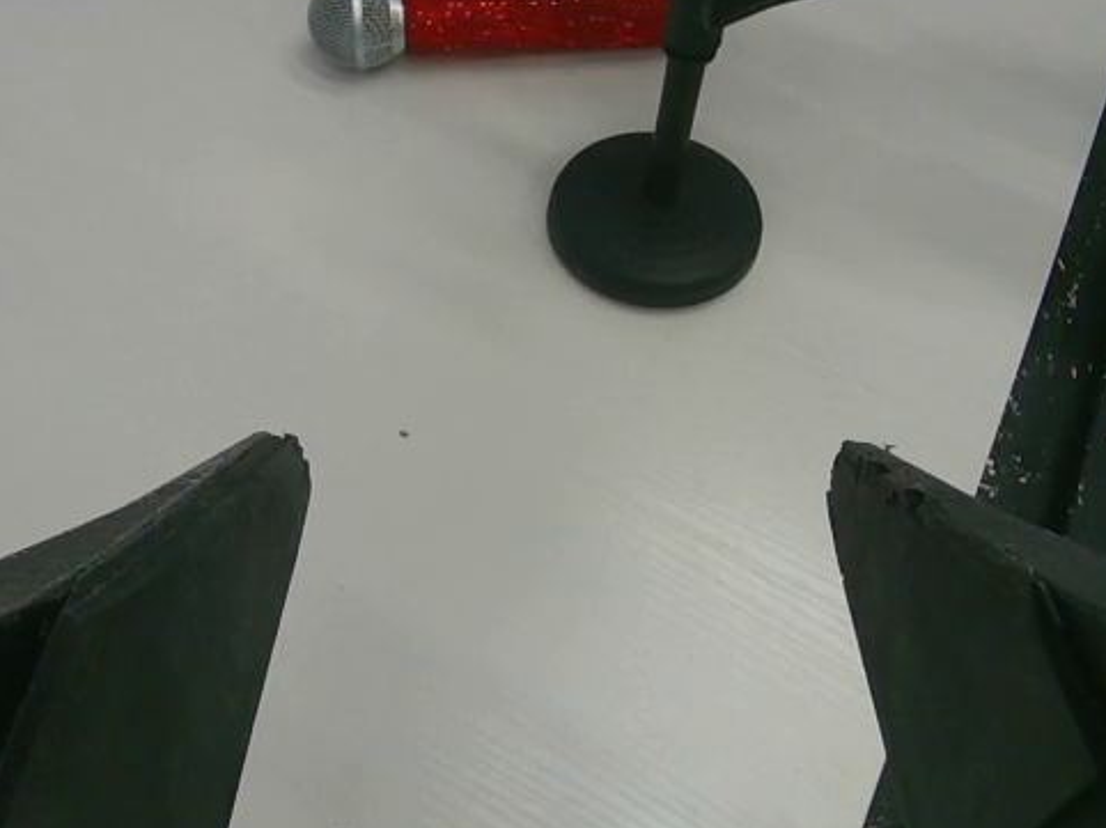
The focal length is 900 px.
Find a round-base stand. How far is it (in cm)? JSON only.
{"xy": [641, 251], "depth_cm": 43.8}
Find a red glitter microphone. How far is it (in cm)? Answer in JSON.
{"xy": [365, 19], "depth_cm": 47.0}
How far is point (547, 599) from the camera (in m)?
0.36
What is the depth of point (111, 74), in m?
0.49
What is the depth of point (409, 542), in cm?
36.9
